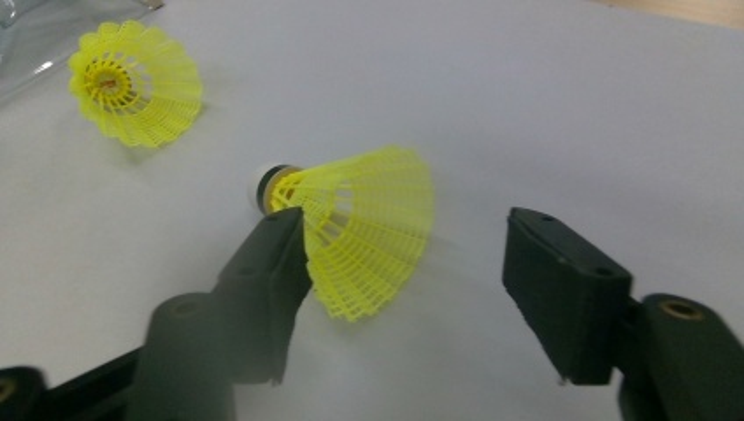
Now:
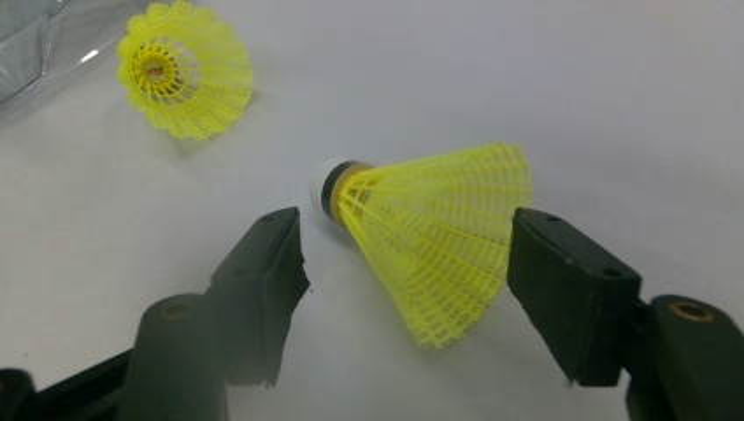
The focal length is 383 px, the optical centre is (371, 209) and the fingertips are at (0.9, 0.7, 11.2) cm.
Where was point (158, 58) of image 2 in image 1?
[111, 72]
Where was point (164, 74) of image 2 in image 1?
[117, 87]
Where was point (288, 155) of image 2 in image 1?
[232, 160]
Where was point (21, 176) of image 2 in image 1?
out of view
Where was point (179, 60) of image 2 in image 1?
[132, 74]
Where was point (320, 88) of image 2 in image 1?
[264, 101]
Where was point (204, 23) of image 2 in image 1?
[155, 41]
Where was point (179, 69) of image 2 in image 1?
[132, 82]
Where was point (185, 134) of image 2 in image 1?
[135, 142]
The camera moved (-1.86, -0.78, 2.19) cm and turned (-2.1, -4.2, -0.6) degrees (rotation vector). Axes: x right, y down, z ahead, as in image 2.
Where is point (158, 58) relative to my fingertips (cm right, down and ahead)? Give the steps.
Match in image 1: (111, 72)
Lens distortion: small
Corrected for the turn = (111, 72) rotated by (2.1, 4.2, 0.6) degrees = (148, 60)
Disparity in x = 148 − 158 = -10 px
Pixels from centre = 148 − 371 = -223 px
Depth = (focal length × move right − pixels from centre × move ahead) / disparity = (383 × (-1.86) − (-223) × 2.19) / (-10) = (-712.38 − (-488.37)) / (-10) = -224.01 / (-10) = 22.4 cm
Right of the camera ≈ -12.6 cm
Down from the camera ≈ -8.9 cm
Offset = (right, down, depth) − fingertips = (-12.6, -8.9, 22.4) − (0.9, 0.7, 11.2) = (-13.5, -9.6, 11.2) cm
Between the fingers? no
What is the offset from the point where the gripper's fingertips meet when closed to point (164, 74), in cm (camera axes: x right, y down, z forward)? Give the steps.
Match in image 1: (117, 87)
Lens distortion: small
Corrected for the turn = (117, 87) rotated by (2.1, 4.2, 0.6) degrees = (154, 75)
Disparity in x = 154 − 164 = -10 px
Pixels from centre = 154 − 371 = -217 px
Depth = (focal length × move right − pixels from centre × move ahead) / disparity = (383 × (-1.86) − (-217) × 2.19) / (-10) = (-712.38 − (-475.23)) / (-10) = -237.15 / (-10) = 23.7 cm
Right of the camera ≈ -13.0 cm
Down from the camera ≈ -8.5 cm
Offset = (right, down, depth) − fingertips = (-13.0, -8.5, 23.7) − (0.9, 0.7, 11.2) = (-13.9, -9.2, 12.5) cm
Between the fingers? no
